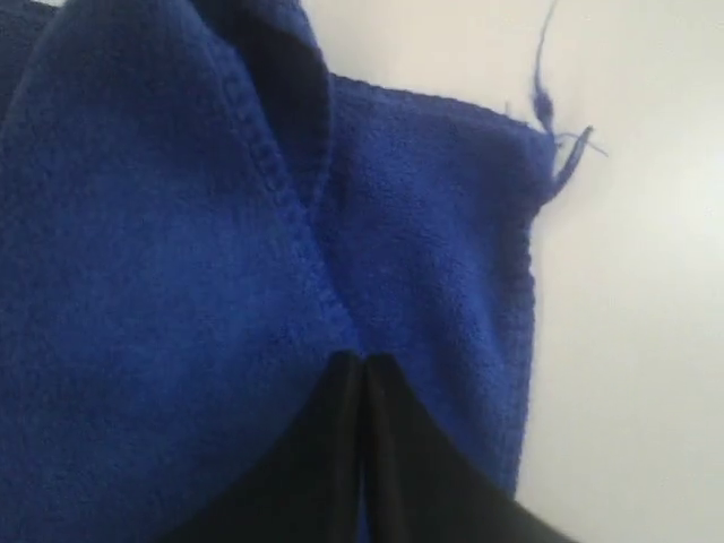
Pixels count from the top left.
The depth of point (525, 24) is 17 centimetres.
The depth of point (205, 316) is 13 centimetres.
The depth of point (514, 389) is 14 centimetres.
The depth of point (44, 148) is 12 centimetres.
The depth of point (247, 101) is 13 centimetres.
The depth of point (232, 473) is 12 centimetres.
